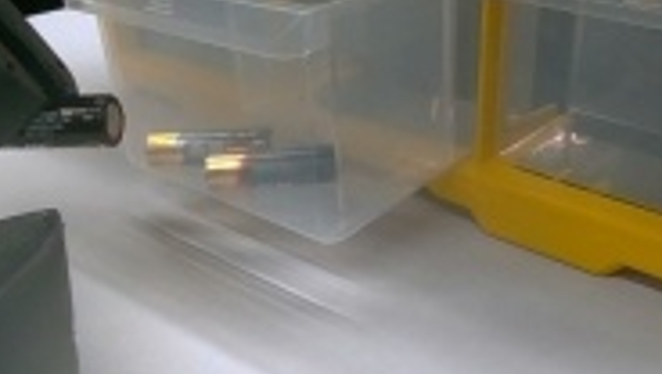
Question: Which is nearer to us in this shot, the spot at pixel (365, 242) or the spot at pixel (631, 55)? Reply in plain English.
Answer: Closer: the spot at pixel (631, 55)

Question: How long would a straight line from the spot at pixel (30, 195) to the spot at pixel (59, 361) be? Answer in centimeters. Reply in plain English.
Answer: Around 28.4 centimeters, point to point.

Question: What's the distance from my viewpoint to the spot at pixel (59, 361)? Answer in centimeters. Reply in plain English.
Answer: About 8.7 centimeters from the camera.

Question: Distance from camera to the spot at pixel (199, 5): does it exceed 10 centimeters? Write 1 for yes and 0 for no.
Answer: 1

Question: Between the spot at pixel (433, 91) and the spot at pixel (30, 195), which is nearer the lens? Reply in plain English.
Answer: the spot at pixel (433, 91)

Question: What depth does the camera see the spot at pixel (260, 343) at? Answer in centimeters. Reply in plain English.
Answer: 24.9 centimeters or so.

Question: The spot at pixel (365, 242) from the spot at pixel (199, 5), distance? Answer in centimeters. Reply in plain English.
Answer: It comes to 11.1 centimeters.

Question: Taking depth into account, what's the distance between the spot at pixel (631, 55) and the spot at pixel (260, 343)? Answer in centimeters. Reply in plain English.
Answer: approx 15.0 centimeters

